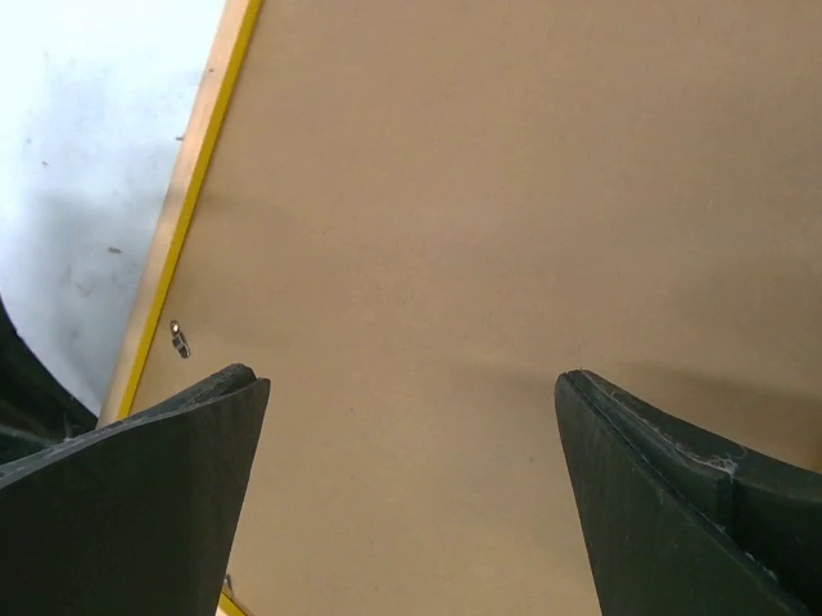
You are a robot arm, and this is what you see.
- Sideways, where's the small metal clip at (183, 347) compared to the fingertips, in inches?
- 5.2 inches left.
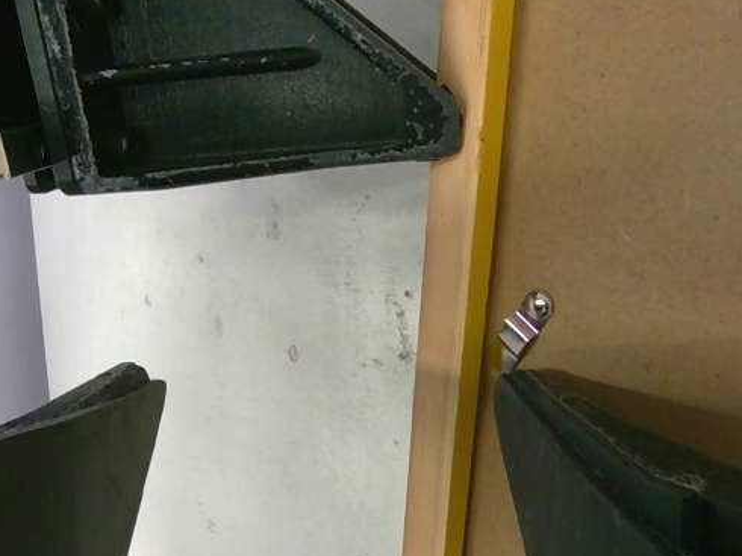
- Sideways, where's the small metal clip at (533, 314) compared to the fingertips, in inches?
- 1.8 inches right.
